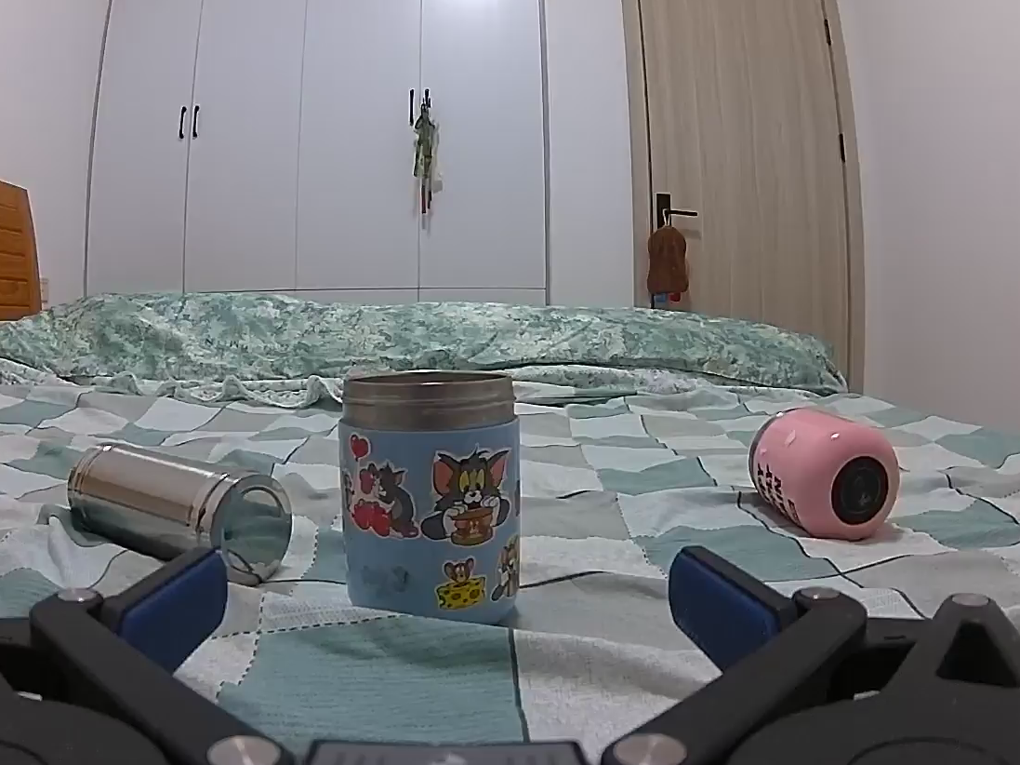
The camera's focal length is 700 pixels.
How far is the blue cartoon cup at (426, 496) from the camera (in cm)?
30.9
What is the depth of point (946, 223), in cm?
182.0
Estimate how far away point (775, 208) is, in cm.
233.5
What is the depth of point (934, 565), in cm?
32.3
